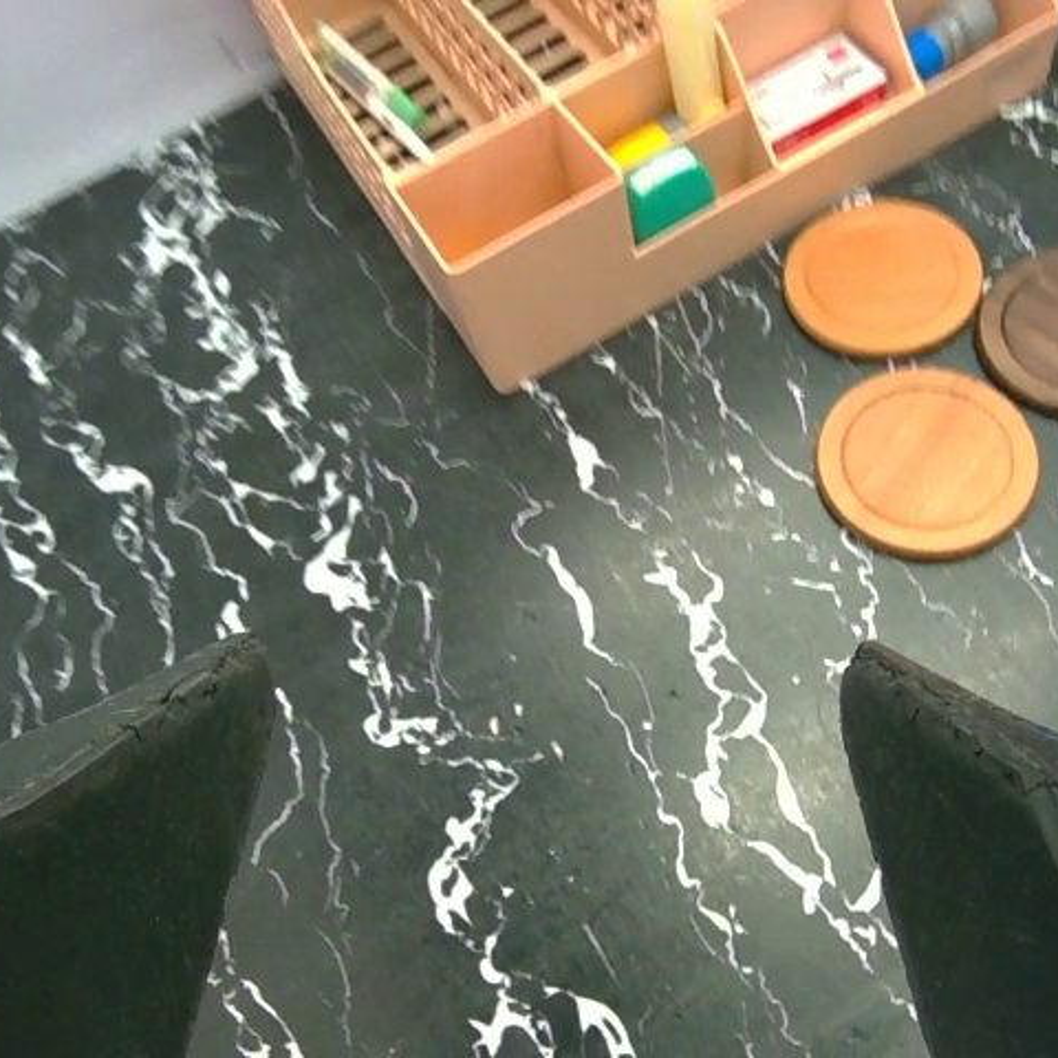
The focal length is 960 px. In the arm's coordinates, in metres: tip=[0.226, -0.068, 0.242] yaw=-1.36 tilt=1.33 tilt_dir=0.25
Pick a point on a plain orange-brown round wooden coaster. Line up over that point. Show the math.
Plain orange-brown round wooden coaster: at (926, 457)
Spot straight below the gripper: (660, 856)
Error right in the image ≈ 0.119 m
Error up in the image ≈ 0.156 m
Image right, in the arm's axes = (cos(yaw), sin(yaw)) = (cos(-1.36), sin(-1.36)) = (0.209, -0.978)
Image up, in the arm's axes = (-sin(yaw), cos(yaw)) = (0.978, 0.209)
Move = error right · image right + error up · image up = 0.119 · (0.209, -0.978) + 0.156 · (0.978, 0.209) = (0.177, -0.084) m
New position = tip + move = (0.226, -0.068) + (0.177, -0.084) = (0.403, -0.152) m
Length of the move = √(0.177² + (-0.084)²) = 0.196 m
Already lined up (within 0.02 m)? 0.196 ≥ 0.02, so no
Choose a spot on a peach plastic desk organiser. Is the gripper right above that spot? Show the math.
Peach plastic desk organiser: at (525, 177)
Spot straight below the gripper: (660, 856)
Error right in the image ≈ -0.046 m
Error up in the image ≈ 0.293 m
Image right, in the arm's axes = (cos(yaw), sin(yaw)) = (cos(-1.36), sin(-1.36)) = (0.209, -0.978)
Image up, in the arm's axes = (-sin(yaw), cos(yaw)) = (0.978, 0.209)
Move = error right · image right + error up · image up = -0.046 · (0.209, -0.978) + 0.293 · (0.978, 0.209) = (0.277, 0.106) m
New position = tip + move = (0.226, -0.068) + (0.277, 0.106) = (0.503, 0.038) m
Length of the move = √(0.277² + 0.106²) = 0.297 m
Lined up (within 0.02 m)? 0.297 ≥ 0.02, so no
